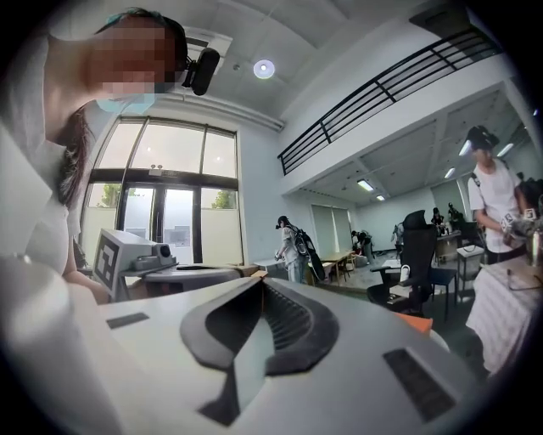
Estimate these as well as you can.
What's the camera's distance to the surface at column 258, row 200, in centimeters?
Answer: 310.1 cm
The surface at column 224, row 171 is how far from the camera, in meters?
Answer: 3.099 m
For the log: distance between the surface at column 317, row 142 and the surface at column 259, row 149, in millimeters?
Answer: 1657 mm
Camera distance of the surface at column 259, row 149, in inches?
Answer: 137.3 in
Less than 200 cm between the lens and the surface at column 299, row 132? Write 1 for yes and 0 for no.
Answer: 0
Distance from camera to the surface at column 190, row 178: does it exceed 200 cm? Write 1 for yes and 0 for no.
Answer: 1
